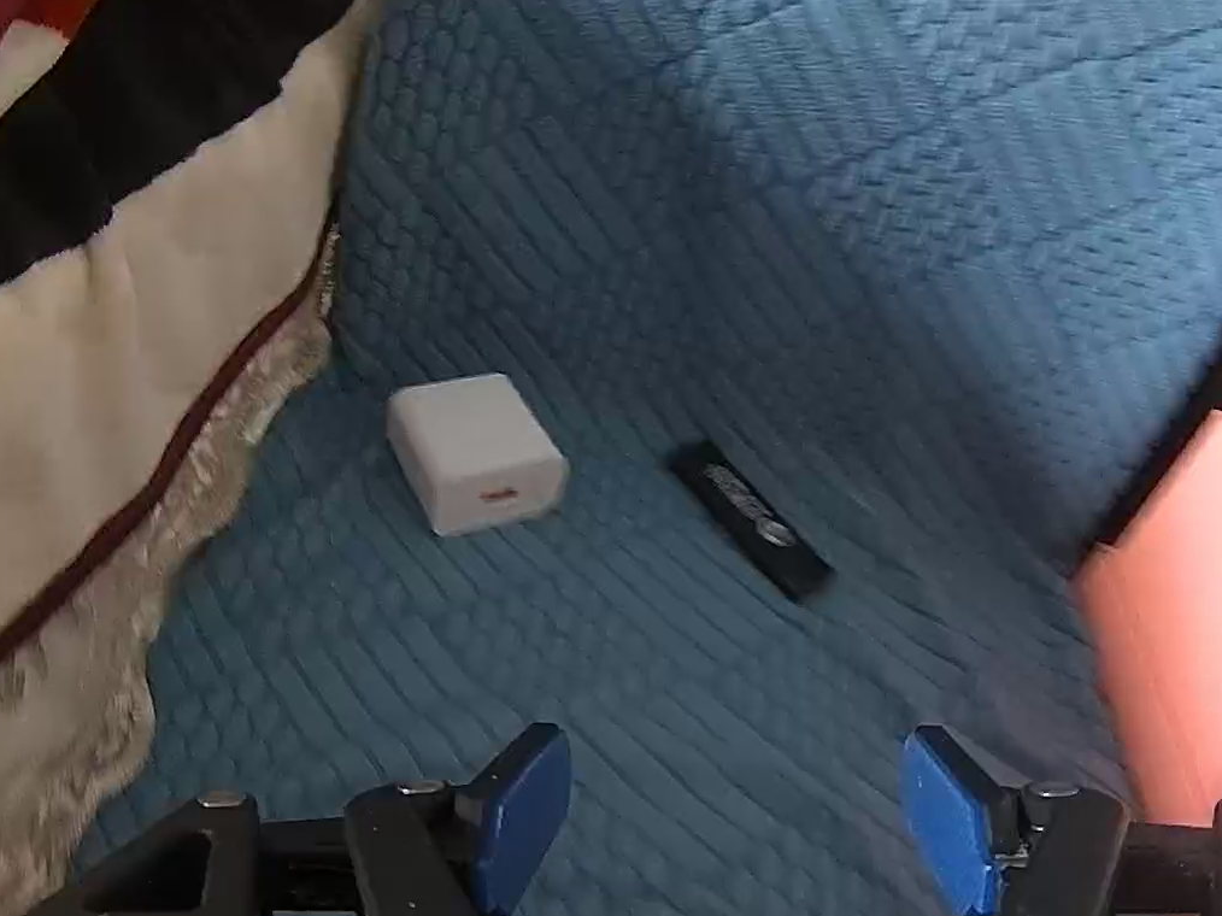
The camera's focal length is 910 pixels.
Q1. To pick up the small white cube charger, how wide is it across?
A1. 50mm.

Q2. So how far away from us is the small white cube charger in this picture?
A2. 281mm.

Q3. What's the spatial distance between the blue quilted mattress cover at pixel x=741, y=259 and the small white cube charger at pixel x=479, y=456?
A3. 118mm.

